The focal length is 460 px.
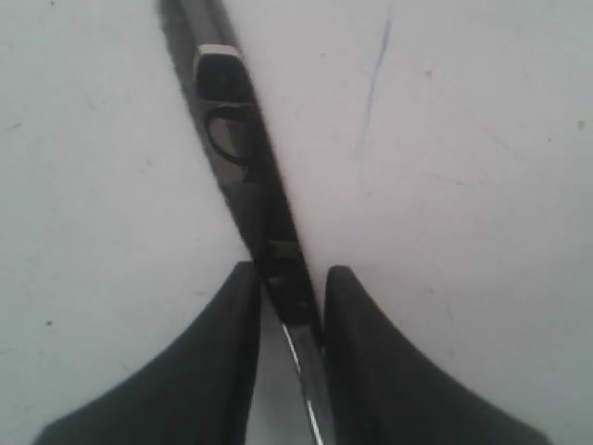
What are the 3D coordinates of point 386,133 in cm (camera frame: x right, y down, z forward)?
(2.4, -1.8, 11.8)

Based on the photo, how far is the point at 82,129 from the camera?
4.60 inches

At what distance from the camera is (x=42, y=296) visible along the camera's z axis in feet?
0.415

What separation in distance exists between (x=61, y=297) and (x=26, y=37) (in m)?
0.064

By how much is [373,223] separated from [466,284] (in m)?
0.030

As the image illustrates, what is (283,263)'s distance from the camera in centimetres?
12.4

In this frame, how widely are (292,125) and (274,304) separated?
47 millimetres

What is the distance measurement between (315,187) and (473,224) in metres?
0.042

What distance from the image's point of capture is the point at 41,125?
11.7 centimetres

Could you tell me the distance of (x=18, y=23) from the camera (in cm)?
11.3

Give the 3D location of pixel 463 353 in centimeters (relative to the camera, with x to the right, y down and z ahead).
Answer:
(4.8, 4.1, 13.2)

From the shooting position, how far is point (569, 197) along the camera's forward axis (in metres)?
0.123

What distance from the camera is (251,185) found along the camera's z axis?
0.393ft

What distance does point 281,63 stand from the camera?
0.114 m

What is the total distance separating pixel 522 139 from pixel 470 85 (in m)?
0.019

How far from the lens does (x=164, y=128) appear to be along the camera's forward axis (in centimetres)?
11.7

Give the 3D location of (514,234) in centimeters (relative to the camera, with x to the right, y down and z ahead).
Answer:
(5.9, 0.8, 12.5)

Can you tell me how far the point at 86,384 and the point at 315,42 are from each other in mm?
108
